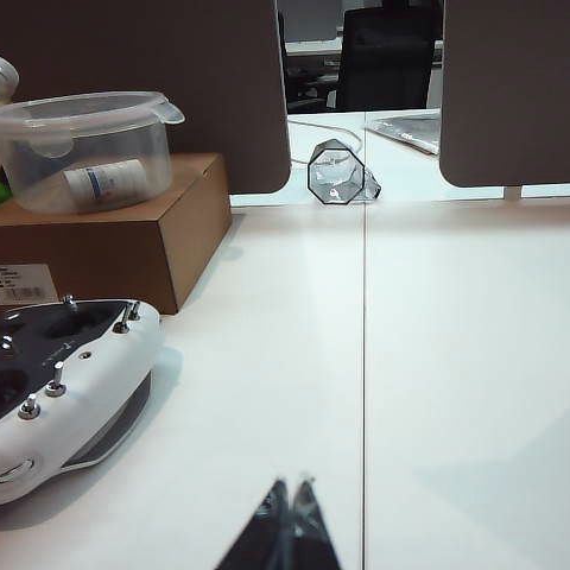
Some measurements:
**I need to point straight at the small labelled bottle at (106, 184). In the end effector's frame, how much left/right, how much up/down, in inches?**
left 7.9 inches, down 2.7 inches

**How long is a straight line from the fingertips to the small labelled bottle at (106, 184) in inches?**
17.3 inches

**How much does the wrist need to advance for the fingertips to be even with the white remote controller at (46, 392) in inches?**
6.3 inches

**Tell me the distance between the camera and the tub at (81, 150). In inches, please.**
17.7 inches

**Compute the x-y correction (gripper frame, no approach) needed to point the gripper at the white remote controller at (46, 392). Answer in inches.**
left 6.0 inches, down 4.3 inches

